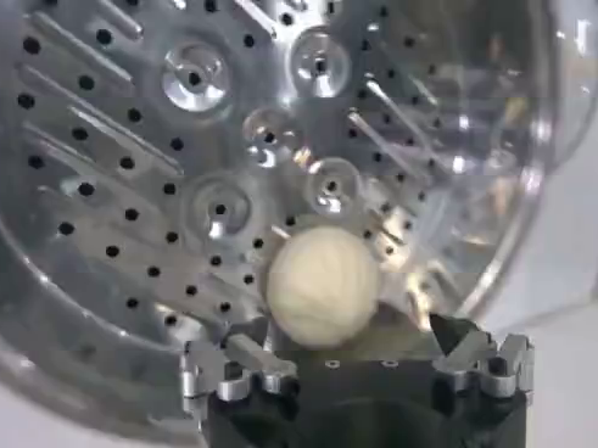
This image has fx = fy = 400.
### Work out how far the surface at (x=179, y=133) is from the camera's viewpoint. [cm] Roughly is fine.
Roughly 22 centimeters

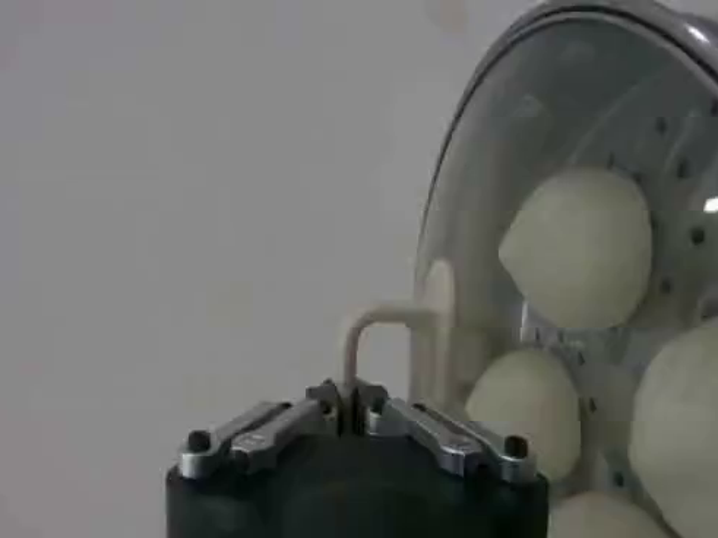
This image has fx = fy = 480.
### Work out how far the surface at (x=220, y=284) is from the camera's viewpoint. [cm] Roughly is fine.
Roughly 51 centimeters

